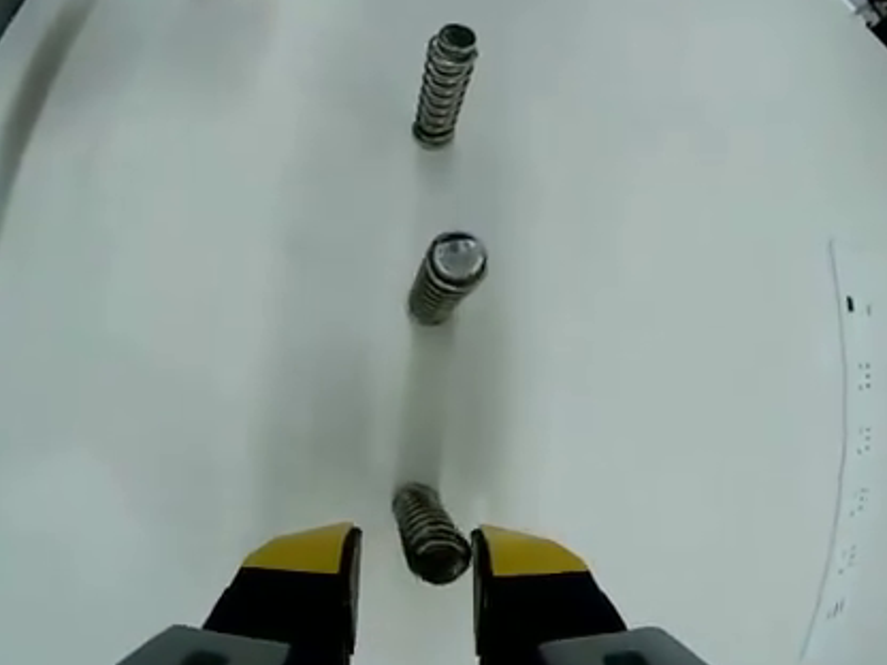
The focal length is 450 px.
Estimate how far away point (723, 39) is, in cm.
20.6
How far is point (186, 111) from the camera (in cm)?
16.6
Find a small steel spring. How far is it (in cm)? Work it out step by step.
Location: (453, 271)
Edges: (421, 267), (471, 291)
Apparent size = sqrt((471 - 421)**2 + (291 - 267)**2) = 55 px
Physical size ~ 1.3 cm
Distance = focal length * physical size / apparent size = 450 * 1.3 / 55 = 10.6 cm
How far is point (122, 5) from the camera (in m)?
0.173
